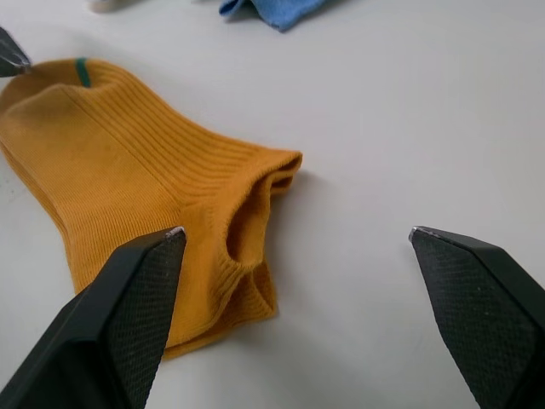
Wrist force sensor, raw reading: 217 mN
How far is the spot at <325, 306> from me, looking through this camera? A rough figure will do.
114 mm.
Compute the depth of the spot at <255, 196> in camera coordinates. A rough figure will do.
123 mm.
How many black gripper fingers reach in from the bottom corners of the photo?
Two black fingers reach in from the bottom corners.
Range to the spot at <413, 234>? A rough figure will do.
102 mm.
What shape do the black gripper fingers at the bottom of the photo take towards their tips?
They taper towards narrow tips, like wedges.
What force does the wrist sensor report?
217 mN
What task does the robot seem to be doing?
Handling small garments, perhaps socks
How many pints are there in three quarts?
Six pints
